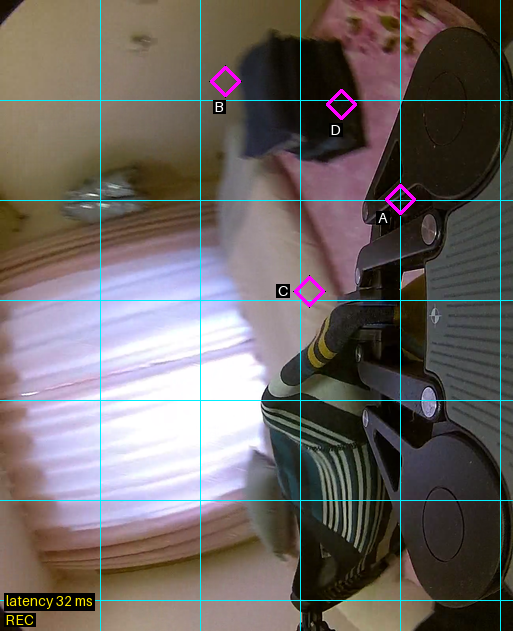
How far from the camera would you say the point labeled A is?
6.9 centimeters.

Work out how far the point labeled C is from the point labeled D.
57.4 centimeters.

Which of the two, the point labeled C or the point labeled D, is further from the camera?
The point labeled C.

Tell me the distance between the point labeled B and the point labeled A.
182.4 centimeters.

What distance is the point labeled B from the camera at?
127.5 centimeters.

